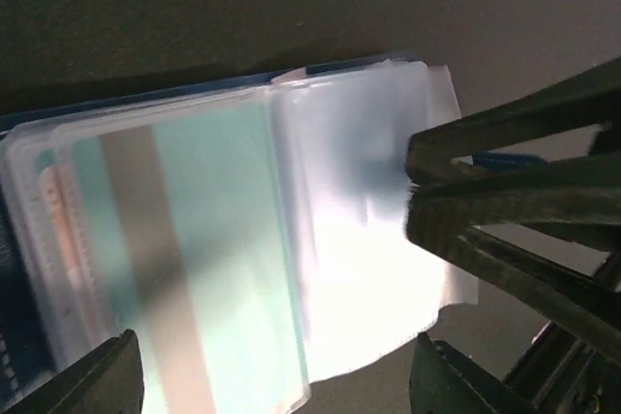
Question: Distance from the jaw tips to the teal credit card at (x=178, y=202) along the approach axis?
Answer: About 3.3cm.

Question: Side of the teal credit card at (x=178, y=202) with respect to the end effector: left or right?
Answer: Left.

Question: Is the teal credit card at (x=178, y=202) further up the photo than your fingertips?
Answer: Yes.

